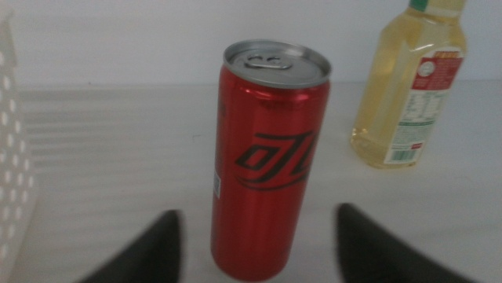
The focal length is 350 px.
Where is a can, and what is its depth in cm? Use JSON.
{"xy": [267, 157], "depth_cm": 17.5}
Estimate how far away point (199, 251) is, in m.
0.260
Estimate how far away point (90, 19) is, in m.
0.410
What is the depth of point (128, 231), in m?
0.267
